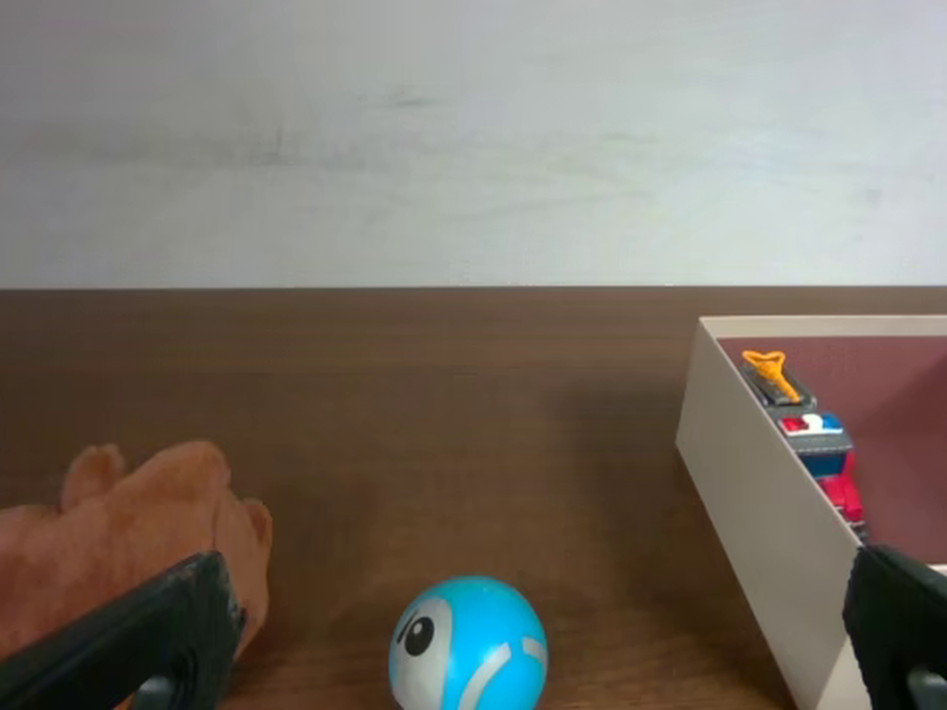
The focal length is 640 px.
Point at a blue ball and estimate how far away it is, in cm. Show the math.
Pixel: (470, 638)
Edges: (391, 642), (545, 642)
Size in the image = 545 − 391 = 154 px
Real size ≈ 5.5 cm
Distance = focal length × real size / size in the image = 640 × 5.5 / 154 = 22.9 cm
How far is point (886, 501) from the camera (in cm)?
37.5
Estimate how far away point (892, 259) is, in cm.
66.7
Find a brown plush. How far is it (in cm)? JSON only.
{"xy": [48, 561], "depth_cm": 22.2}
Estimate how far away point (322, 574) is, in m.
0.310
